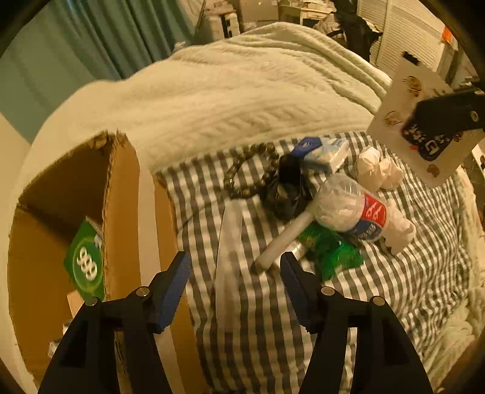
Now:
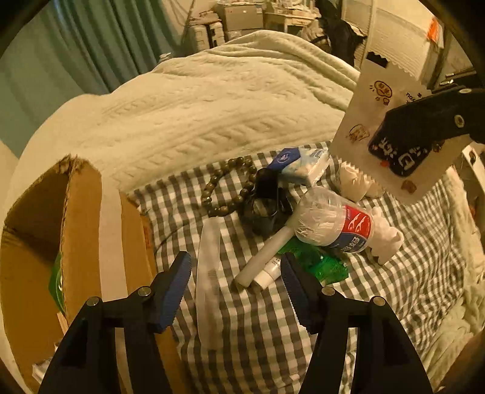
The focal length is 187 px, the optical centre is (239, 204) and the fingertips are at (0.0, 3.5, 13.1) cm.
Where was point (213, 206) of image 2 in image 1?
[235, 189]
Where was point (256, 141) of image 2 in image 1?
[278, 128]
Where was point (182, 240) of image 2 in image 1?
[204, 221]
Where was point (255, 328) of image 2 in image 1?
[274, 310]
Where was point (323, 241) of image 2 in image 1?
[341, 227]
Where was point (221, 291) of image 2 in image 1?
[241, 273]
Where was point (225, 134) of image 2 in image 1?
[248, 120]
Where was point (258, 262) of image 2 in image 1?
[278, 245]
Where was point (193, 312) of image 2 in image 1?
[212, 293]
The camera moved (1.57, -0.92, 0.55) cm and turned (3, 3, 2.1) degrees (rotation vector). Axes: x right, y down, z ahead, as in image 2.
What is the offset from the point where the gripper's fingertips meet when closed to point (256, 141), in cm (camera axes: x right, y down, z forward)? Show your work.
In image 1: (278, 128)
Lens distortion: small
Without the rotation = (278, 128) rotated by (-3, -3, -2.1) degrees = (265, 139)
Shift in x = 265 - 256 = 9 px, too small to triangulate
Depth by eye ≈ 26.0 cm
Right of the camera ≈ 2.6 cm
Down from the camera ≈ -9.3 cm
From the fingertips = (right, down, depth) - fingertips = (2.6, -9.3, 26.0) - (0.0, 3.5, 13.1) = (2.6, -12.8, 12.9) cm
Between the fingers? no
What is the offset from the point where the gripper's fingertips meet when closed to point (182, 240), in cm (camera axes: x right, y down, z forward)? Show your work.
In image 1: (204, 221)
Lens distortion: too large to triangulate
Depth by eye ≈ 22.4 cm
Right of the camera ≈ -7.1 cm
Down from the camera ≈ 4.4 cm
From the fingertips = (right, down, depth) - fingertips = (-7.1, 4.4, 22.4) - (0.0, 3.5, 13.1) = (-7.1, 0.9, 9.3) cm
Between the fingers? no
